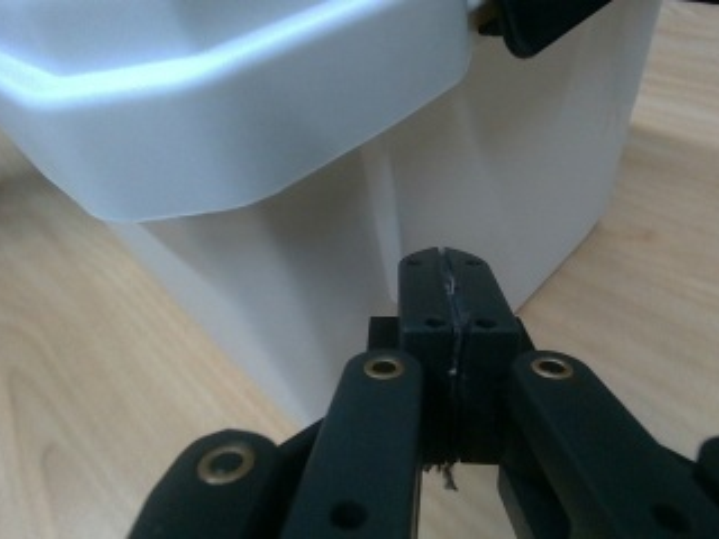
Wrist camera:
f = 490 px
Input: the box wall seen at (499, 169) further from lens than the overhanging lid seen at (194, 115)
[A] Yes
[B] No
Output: A
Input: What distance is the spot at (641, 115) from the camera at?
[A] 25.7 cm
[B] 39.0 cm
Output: A
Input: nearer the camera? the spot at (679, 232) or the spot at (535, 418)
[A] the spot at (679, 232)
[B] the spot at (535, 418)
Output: B
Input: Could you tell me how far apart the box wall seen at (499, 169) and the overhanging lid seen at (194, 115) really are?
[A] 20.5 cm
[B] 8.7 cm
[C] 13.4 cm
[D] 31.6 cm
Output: B
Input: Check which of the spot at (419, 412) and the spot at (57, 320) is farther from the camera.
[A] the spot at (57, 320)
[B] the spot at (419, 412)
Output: A
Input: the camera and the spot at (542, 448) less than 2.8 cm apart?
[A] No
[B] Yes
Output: A
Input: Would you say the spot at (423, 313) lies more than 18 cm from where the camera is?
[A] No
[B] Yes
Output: A
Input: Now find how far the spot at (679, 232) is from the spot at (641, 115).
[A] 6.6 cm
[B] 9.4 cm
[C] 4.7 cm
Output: B
